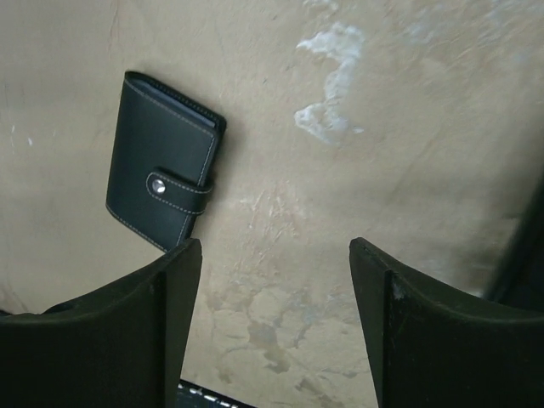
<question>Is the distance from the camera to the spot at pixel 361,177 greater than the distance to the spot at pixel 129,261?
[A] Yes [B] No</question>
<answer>B</answer>
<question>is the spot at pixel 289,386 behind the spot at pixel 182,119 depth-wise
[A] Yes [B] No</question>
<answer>A</answer>
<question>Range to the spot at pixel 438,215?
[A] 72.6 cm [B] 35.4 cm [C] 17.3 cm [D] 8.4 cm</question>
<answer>C</answer>
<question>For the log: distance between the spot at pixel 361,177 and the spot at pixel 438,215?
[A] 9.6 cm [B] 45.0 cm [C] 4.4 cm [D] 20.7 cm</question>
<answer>C</answer>
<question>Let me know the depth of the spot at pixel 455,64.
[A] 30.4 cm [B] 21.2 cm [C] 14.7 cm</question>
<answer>C</answer>
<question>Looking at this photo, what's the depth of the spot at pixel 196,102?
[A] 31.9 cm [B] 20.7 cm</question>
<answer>B</answer>
